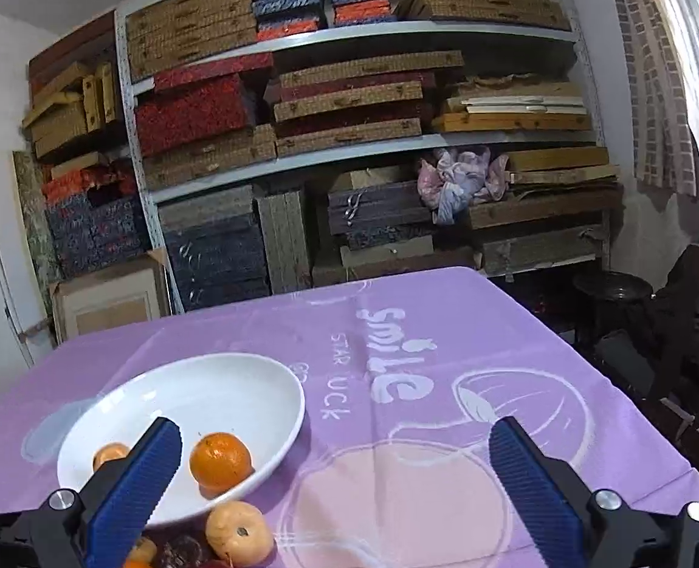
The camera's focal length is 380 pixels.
Query: Looking from the camera, how much further away is point (468, 195) than point (381, 463)?
Result: around 0.98 metres
Query: How far away does point (246, 311) sit from the point where this was shot?
Result: around 0.67 metres
Query: What's the distance from my viewpoint to point (540, 79)?
Result: around 1.29 metres
Query: Give me the direct distance from point (381, 463) to point (244, 202).
Result: around 1.26 metres
Query: I want to know how far point (468, 195) is from point (246, 311).
Result: around 0.92 metres
Query: quick q: point (95, 64) under 0.9 metres from the cam? Reply YES or NO.
Result: NO
Query: Is point (457, 24) nearer than 2 metres to the camera or not? Reply YES or NO.
Result: YES
